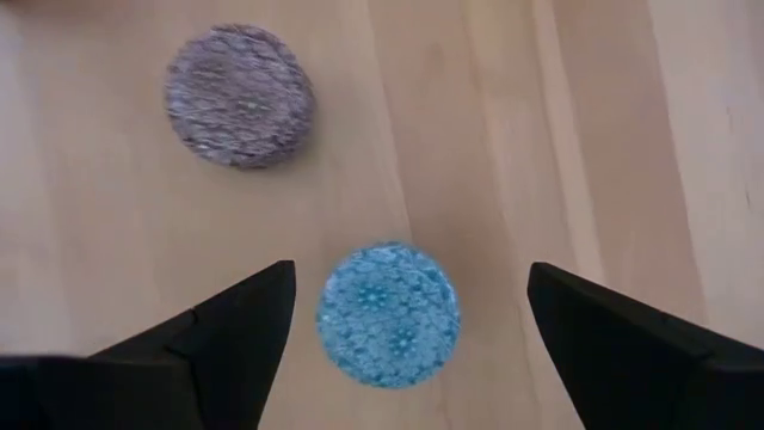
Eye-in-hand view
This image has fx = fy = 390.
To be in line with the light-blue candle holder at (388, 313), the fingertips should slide 0.7 centimeters left.
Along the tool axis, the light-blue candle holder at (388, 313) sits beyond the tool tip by 4.1 centimeters.
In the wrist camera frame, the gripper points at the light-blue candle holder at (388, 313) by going down.
